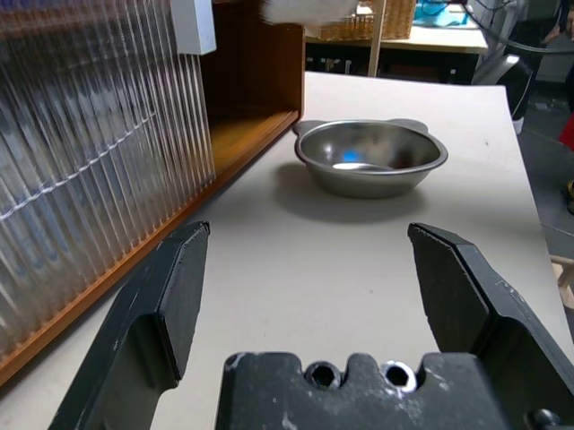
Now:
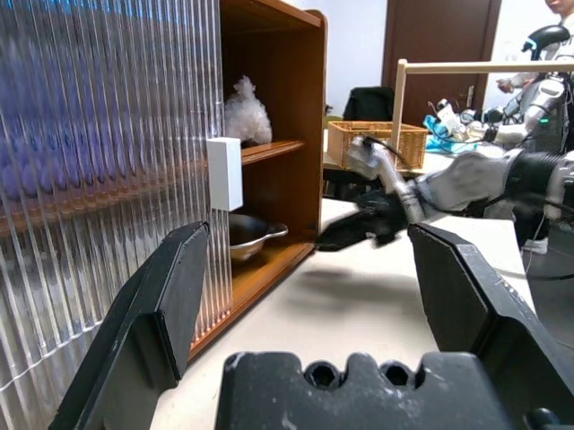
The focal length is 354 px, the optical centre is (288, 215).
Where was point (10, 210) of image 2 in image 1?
out of view
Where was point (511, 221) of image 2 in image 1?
[502, 88]
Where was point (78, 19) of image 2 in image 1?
out of view
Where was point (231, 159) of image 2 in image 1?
out of view
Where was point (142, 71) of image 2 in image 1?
out of view
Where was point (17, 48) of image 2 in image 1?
out of view
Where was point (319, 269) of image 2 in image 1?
hidden
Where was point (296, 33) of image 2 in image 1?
out of view
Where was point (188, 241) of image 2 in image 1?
on the gripper
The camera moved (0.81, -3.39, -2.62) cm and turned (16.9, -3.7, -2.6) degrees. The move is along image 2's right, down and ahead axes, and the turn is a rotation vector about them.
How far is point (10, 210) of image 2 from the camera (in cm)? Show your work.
Match in image 1: out of view, so can't triangulate
Depth by eye ≈ 16.6 cm
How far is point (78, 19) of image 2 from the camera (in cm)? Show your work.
Match in image 1: out of view, so can't triangulate
Depth by eye ≈ 17.5 cm
